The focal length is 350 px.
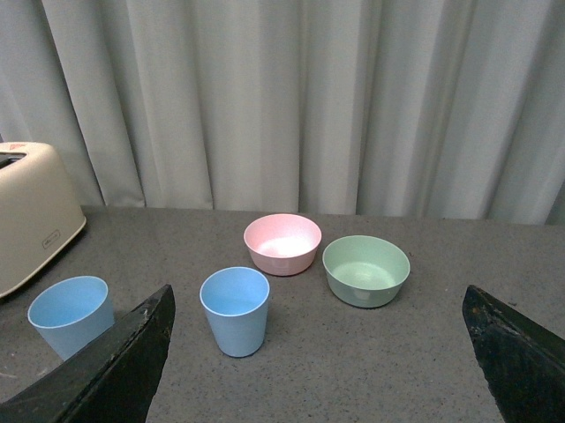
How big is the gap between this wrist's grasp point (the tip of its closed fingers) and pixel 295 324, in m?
0.373

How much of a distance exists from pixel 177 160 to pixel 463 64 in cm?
52.7

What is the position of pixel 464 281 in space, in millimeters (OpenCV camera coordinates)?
(271, 98, 521)

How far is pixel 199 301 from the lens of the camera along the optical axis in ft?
1.614

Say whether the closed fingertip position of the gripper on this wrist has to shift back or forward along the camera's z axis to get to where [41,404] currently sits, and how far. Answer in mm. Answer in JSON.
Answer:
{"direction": "back", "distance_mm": 41}

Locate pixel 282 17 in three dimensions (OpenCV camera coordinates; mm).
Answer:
(0, -297, 521)

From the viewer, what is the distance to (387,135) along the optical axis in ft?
2.113

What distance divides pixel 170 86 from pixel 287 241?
323mm

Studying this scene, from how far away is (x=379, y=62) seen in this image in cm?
58.5

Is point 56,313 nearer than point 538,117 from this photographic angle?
Yes

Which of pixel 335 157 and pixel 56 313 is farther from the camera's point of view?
pixel 335 157

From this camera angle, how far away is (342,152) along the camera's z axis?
0.633 meters

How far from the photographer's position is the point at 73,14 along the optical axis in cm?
51.9

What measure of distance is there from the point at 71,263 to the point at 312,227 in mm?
399

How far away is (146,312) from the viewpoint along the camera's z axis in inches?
3.31

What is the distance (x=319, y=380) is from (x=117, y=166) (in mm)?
533

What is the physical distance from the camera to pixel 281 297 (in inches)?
19.56

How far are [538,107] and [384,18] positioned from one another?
0.306 metres

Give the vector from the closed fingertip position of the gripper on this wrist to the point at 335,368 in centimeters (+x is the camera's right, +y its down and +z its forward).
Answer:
(5.1, 15.1, 29.6)

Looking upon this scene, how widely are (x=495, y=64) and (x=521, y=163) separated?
20.1cm

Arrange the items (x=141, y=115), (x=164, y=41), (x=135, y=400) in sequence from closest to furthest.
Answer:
(x=135, y=400) < (x=164, y=41) < (x=141, y=115)

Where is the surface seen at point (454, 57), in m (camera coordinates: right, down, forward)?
(0.283, -0.262, 0.576)

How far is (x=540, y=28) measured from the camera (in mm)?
505

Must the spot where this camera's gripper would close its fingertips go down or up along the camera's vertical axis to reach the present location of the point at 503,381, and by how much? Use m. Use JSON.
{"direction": "down", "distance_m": 0.017}

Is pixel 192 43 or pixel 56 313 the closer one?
pixel 56 313

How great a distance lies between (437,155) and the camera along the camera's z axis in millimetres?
671

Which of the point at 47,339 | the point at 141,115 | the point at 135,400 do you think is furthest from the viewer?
the point at 141,115
